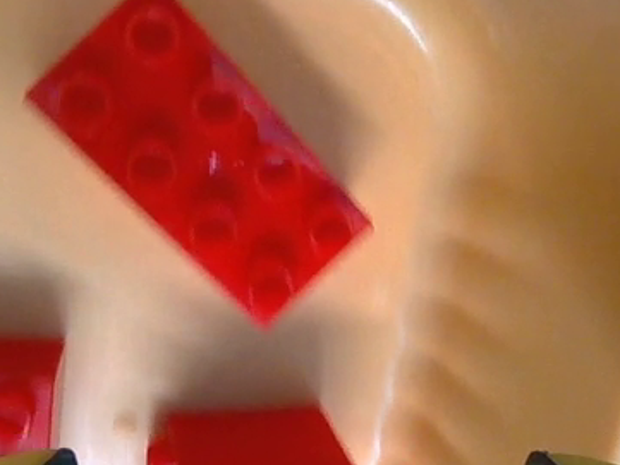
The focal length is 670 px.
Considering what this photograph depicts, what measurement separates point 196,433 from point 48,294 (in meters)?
0.04

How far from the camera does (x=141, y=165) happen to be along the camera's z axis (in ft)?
0.39

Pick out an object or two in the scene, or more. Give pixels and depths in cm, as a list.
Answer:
- orange tub (550, 174): 12.8 cm

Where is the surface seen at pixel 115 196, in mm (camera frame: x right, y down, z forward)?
(-41, -8, 141)

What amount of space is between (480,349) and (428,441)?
0.03 meters

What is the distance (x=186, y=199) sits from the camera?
12.4cm

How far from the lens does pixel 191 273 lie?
0.15 m

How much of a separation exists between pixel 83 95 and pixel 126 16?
1.5 centimetres

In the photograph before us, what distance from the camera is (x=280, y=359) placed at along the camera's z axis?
0.527ft

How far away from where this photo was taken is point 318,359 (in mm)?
163

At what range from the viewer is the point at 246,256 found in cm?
12.9

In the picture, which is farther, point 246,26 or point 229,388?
point 229,388

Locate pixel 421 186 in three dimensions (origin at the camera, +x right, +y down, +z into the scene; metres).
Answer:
(0.026, -0.011, 0.157)

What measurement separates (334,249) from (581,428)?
2.19 inches

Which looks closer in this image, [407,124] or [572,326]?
[572,326]

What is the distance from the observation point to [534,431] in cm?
13.2

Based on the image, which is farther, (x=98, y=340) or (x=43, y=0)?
(x=98, y=340)

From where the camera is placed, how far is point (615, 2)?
0.343 feet
